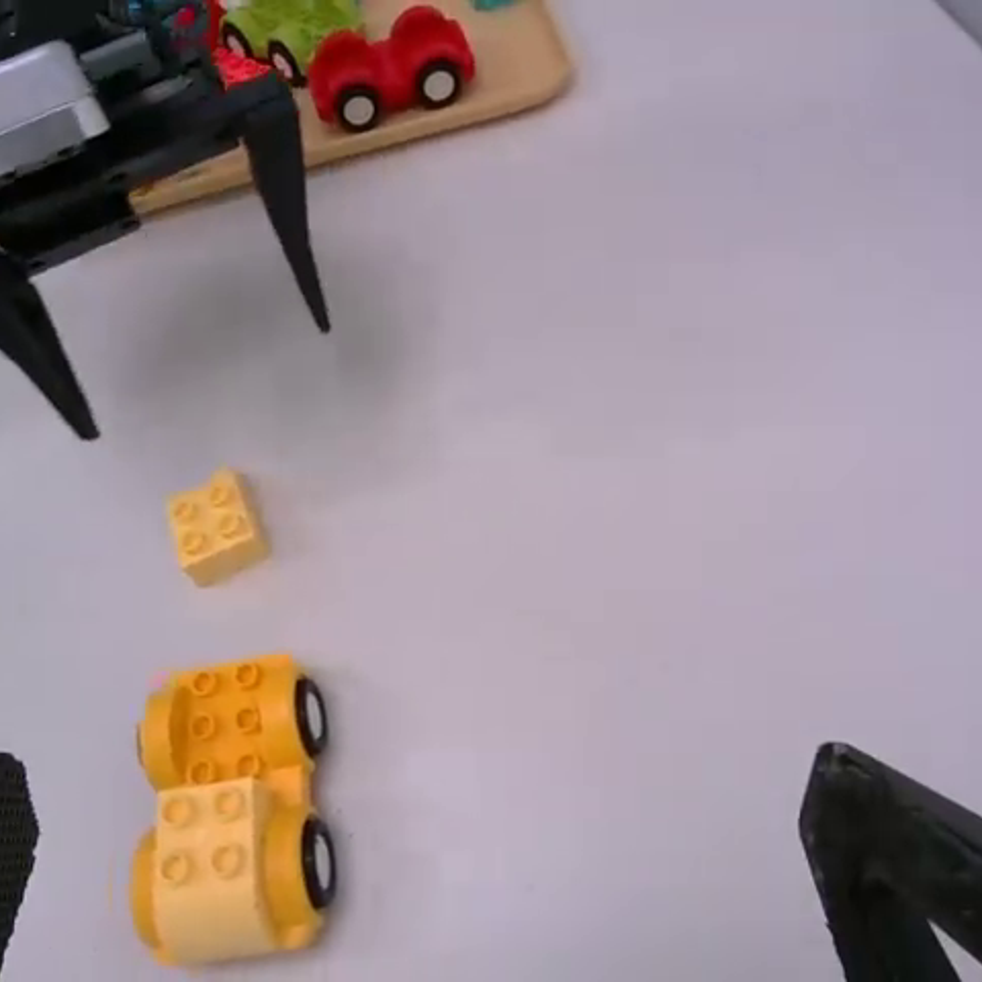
(1) If a pointer moved straight across the picture from right to left, would it pass the red toy car at (422, 66) before the studded yellow block at (217, 532)?
Solution: yes
(2) Suppose another picture is butted against this photo's right edge. Is the black-rimmed wheel at (318, 847) nearer that shared border than the opposite edge?
Solution: no
(3) Seen from the camera, does reaching the red toy car at (422, 66) from its right put the hand between the studded yellow block at (217, 532) and the red toy car at (422, 66)?
Solution: no
